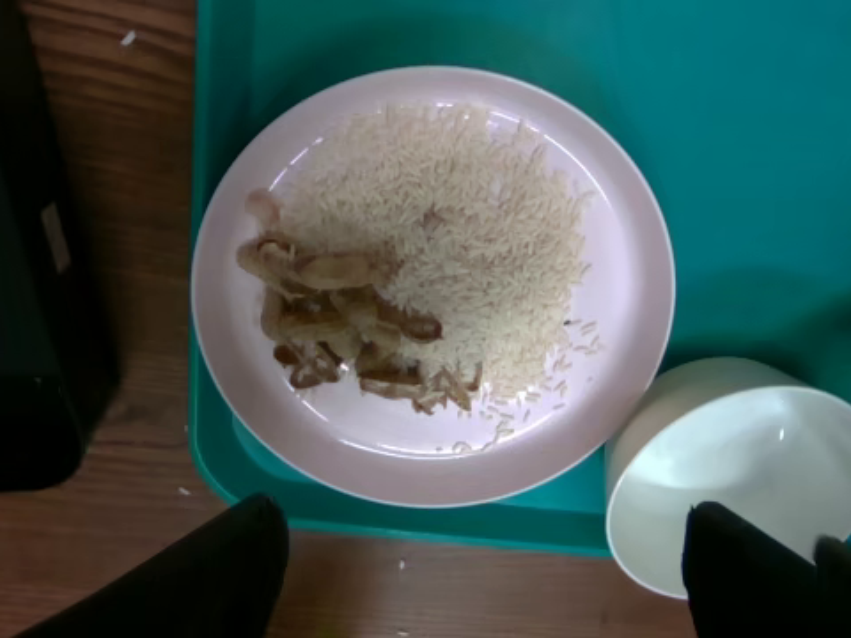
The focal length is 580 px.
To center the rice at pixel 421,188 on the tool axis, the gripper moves 2.4 cm left and 2.3 cm up.
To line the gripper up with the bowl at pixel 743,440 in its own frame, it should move 12.7 cm right and 10.6 cm down.
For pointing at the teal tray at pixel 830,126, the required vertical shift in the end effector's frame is up.
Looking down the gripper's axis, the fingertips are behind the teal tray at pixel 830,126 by 16.8 cm.
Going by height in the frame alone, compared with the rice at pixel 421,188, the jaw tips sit lower.
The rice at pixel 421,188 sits 14.5 cm from the gripper's fingertips.
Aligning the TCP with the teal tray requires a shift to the right.
